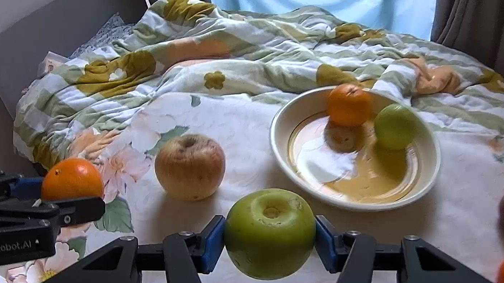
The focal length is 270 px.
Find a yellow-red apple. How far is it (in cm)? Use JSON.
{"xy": [190, 167], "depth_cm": 23.7}
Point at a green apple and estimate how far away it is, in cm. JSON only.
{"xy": [395, 127], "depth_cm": 27.7}
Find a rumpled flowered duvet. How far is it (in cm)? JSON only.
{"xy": [228, 51], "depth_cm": 88.4}
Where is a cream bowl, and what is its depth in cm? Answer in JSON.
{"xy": [282, 149], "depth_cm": 29.4}
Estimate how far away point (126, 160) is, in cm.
32.5
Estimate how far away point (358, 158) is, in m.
0.30
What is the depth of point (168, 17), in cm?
98.7
